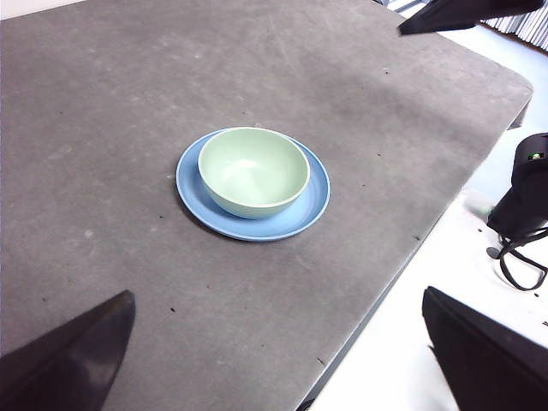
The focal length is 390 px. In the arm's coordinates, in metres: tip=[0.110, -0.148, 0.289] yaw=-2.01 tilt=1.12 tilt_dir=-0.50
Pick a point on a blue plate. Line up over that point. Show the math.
Blue plate: pixel (301, 214)
Going straight down, the gripper lands: below the picture
Error right in the picture ≈ 0.058 m
Error up in the picture ≈ 0.270 m
Picture right, in the arm's axes = (cos(yaw), sin(yaw)) = (cos(-2.01), sin(-2.01)) = (-0.425, -0.905)
Picture up, in the arm's axes = (-sin(yaw), cos(yaw)) = (0.905, -0.425)
Move = error right · picture right + error up · picture up = 0.058 · (-0.425, -0.905) + 0.270 · (0.905, -0.425) = (0.220, -0.167) m
New position = tip + move = (0.110, -0.148) + (0.220, -0.167) = (0.330, -0.315) m
Distance to move = √(0.220² + (-0.167)²) = 0.276 m
Lined up already (within 0.02 m)? 0.276 ≥ 0.02, so no
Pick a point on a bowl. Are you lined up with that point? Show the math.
Bowl: pixel (253, 170)
Going straight down, the gripper lands: below the picture
Error right in the picture ≈ -0.007 m
Error up in the picture ≈ 0.337 m
Picture right, in the arm's axes = (cos(yaw), sin(yaw)) = (cos(-2.01), sin(-2.01)) = (-0.425, -0.905)
Picture up, in the arm's axes = (-sin(yaw), cos(yaw)) = (0.905, -0.425)
Move = error right · picture right + error up · picture up = -0.007 · (-0.425, -0.905) + 0.337 · (0.905, -0.425) = (0.308, -0.137) m
New position = tip + move = (0.110, -0.148) + (0.308, -0.137) = (0.418, -0.285) m
Distance to move = √(0.308² + (-0.137)²) = 0.337 m
Lined up (within 0.02 m)? 0.337 ≥ 0.02, so no
